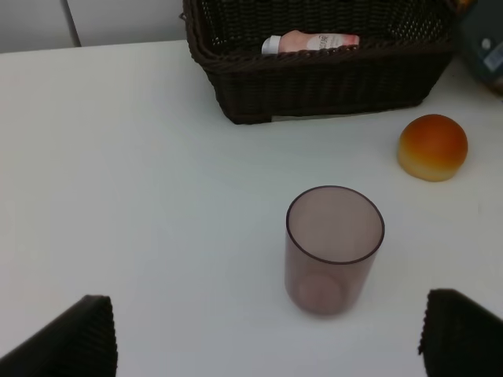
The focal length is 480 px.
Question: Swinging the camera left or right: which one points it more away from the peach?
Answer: Left

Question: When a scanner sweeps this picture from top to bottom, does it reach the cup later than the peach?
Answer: Yes

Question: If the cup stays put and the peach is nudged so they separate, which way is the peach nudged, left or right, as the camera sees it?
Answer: Right

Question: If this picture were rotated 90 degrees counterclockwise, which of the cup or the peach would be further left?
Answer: The peach

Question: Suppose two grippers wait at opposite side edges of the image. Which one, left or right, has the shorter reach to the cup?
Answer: Right

